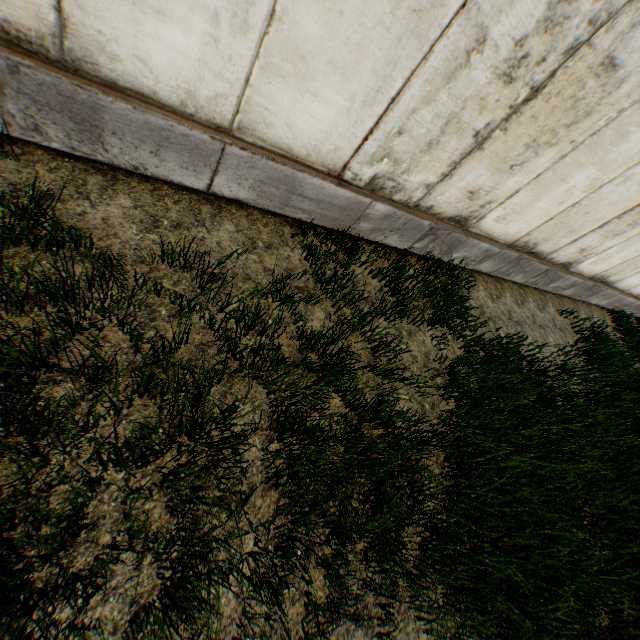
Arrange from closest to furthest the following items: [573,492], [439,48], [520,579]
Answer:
[439,48], [520,579], [573,492]

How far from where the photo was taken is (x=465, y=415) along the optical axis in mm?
3961

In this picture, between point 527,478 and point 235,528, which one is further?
point 527,478

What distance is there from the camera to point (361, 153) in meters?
3.36

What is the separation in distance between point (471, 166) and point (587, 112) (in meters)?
1.18

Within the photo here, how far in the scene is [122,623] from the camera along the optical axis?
175 cm

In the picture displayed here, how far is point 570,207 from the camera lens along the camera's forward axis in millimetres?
4887

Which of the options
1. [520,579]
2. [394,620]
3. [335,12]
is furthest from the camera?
[520,579]

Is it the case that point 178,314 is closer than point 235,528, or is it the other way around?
point 235,528

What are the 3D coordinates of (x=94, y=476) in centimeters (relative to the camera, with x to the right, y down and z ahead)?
(-145, 101, 206)

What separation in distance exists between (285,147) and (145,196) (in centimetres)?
147

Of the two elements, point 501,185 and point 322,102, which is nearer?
point 322,102

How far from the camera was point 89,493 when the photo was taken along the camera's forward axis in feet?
6.61

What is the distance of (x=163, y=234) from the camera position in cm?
310

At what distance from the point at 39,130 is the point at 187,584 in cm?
356

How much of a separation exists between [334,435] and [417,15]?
11.0 ft

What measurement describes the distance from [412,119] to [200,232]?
2.39 m

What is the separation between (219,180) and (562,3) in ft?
10.4

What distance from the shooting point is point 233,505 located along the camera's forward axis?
2400mm

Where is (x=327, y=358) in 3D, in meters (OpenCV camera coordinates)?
(0.08, 0.40, 3.30)

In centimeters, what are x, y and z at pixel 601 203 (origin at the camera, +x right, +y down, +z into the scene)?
(434, -180, 494)

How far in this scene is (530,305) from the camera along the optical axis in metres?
7.24

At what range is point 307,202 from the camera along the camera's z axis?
3.79 m
